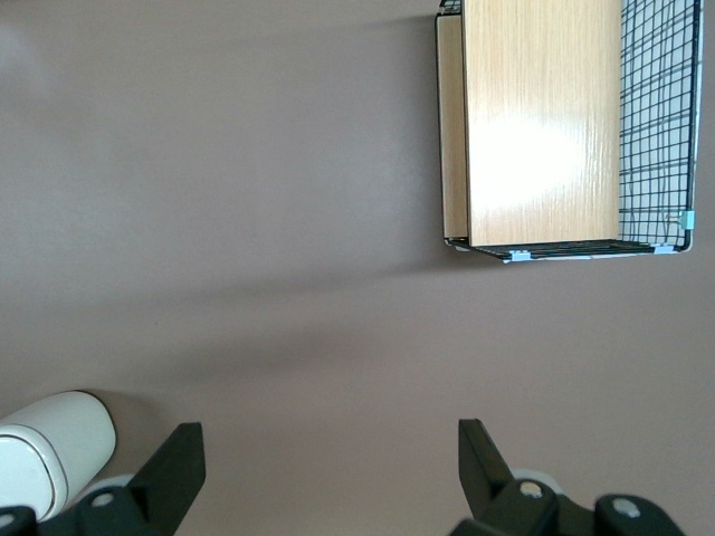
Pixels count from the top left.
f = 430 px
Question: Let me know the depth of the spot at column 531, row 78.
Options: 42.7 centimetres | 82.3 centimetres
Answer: 42.7 centimetres

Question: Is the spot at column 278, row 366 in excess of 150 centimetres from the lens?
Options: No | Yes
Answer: No

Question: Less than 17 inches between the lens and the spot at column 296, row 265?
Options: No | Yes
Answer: No

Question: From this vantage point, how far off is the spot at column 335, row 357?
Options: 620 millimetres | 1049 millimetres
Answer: 620 millimetres

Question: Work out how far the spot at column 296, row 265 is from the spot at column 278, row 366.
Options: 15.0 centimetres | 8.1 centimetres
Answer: 15.0 centimetres

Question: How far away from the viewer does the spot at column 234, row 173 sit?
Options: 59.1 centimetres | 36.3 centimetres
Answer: 59.1 centimetres

